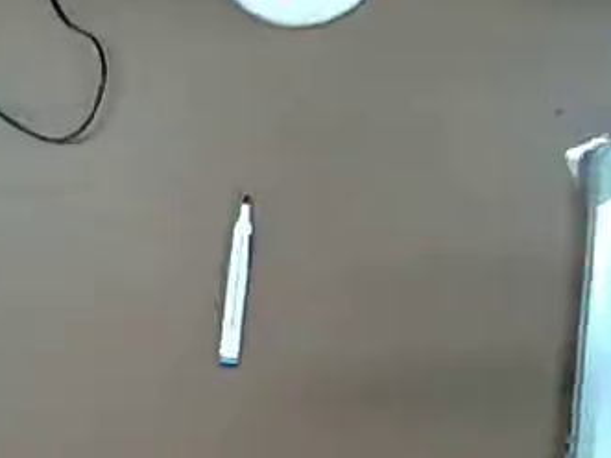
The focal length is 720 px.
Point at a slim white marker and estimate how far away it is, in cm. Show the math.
Pixel: (242, 231)
Edge pixels: (228, 366), (245, 195)
Size in the image = √((245 − 228)² + (366 − 195)²) = 172 px
True size ≈ 13.8 cm
Distance = focal length × true size / size in the image = 720 × 13.8 / 172 = 57.8 cm
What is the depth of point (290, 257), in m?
0.574
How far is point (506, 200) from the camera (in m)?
0.559
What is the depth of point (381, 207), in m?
0.565
